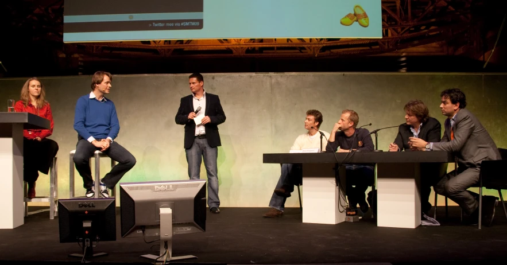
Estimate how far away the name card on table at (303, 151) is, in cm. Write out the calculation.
Endpoints: (289, 151), (320, 150)
Real span ≈ 29.2 cm
Apparent span = √((320 − 289)² + (151 − 150)²) = 31 px
Focal length ≈ 470 px
Depth = focal length × real span / apparent span = 470 × 29.2 / 31 = 442.7 cm
